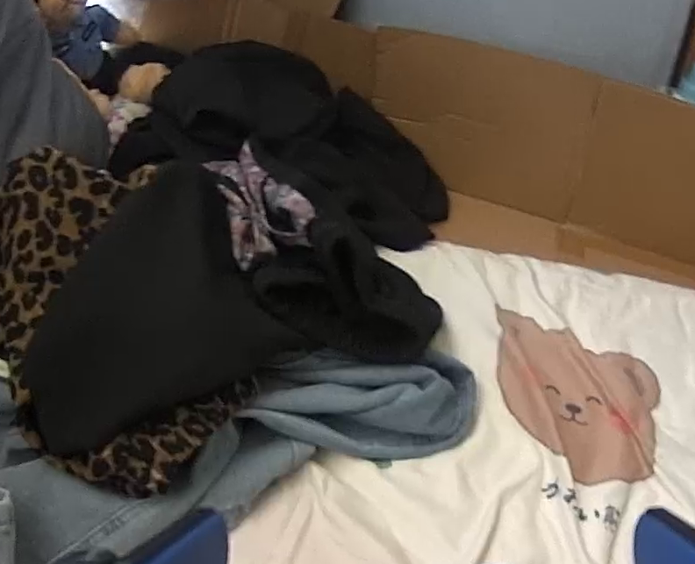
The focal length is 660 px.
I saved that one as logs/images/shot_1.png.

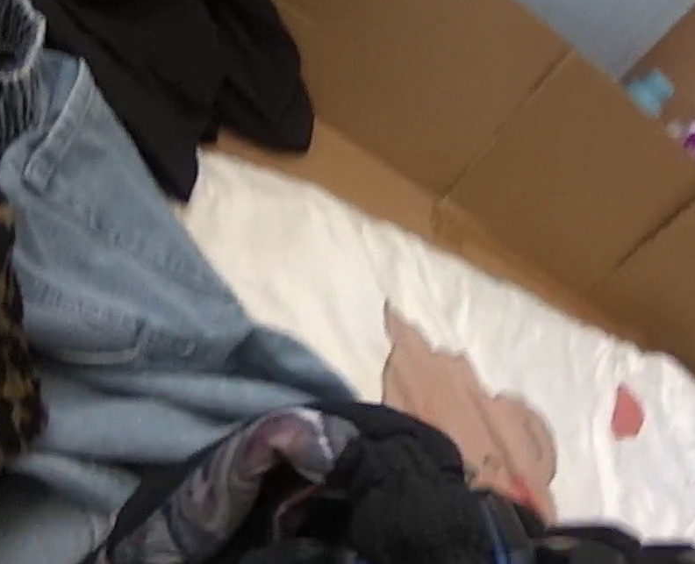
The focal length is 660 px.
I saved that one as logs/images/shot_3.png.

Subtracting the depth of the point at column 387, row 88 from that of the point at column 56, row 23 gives -27 cm.
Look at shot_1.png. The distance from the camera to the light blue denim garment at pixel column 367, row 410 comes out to 54 cm.
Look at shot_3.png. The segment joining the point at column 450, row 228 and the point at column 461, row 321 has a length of 16 cm.
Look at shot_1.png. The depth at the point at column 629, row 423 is 57 cm.
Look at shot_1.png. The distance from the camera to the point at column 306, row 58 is 83 cm.
